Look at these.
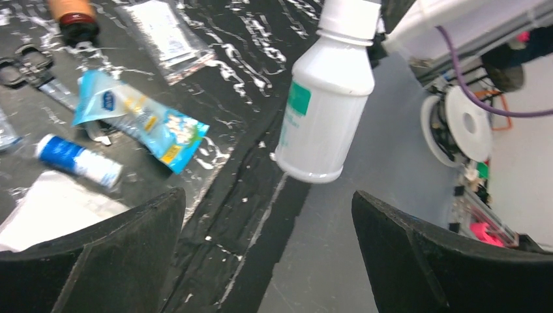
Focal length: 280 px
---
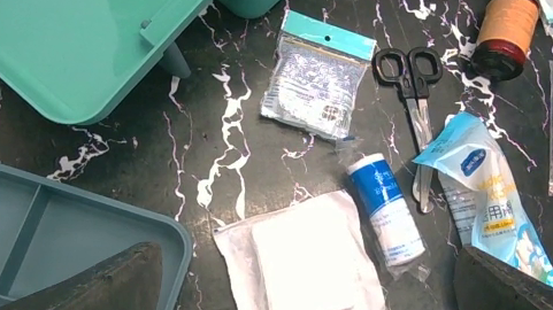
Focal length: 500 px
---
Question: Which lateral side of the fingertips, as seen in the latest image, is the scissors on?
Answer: Right

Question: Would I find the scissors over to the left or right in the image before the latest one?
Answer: Left

